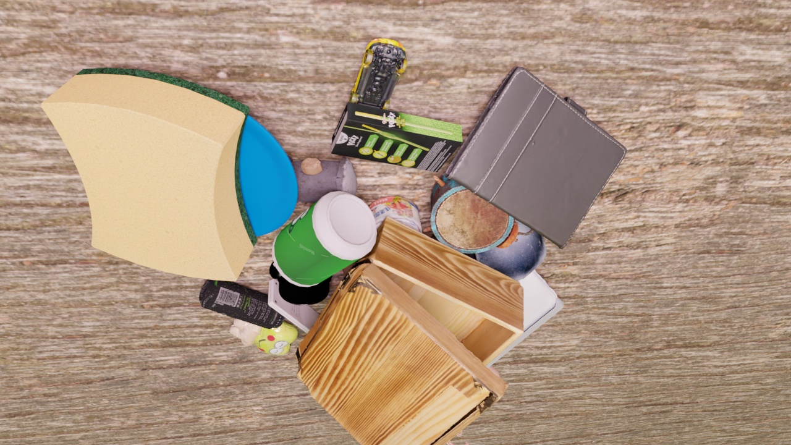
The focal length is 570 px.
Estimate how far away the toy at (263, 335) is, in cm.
99.6
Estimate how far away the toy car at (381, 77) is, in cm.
66.6
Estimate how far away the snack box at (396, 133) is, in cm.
71.8
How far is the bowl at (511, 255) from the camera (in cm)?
87.1
